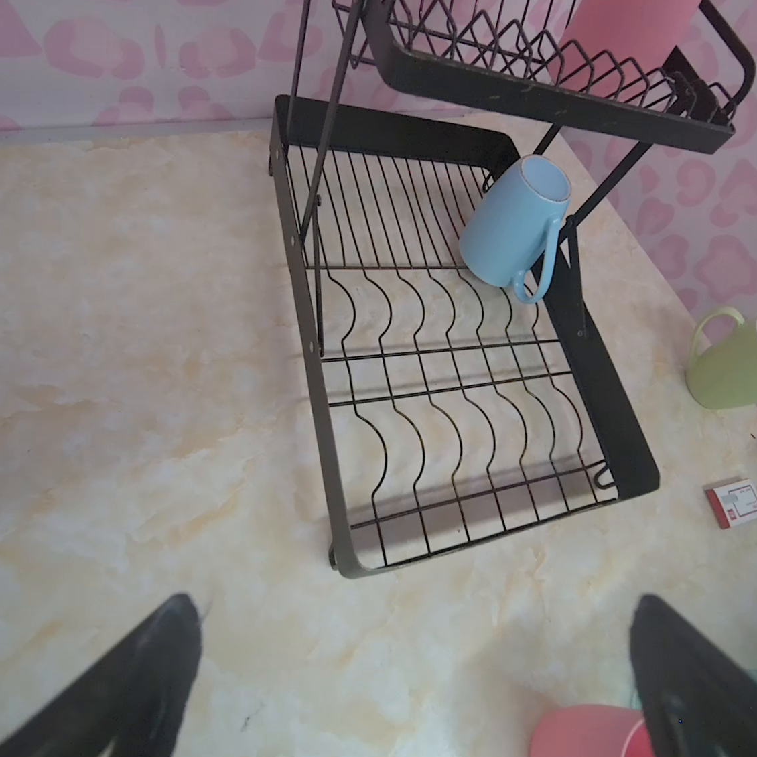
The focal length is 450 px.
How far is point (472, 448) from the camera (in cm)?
39.9
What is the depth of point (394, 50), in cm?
20.7
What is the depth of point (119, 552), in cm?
29.3
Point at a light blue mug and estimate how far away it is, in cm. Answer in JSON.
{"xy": [516, 224], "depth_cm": 42.5}
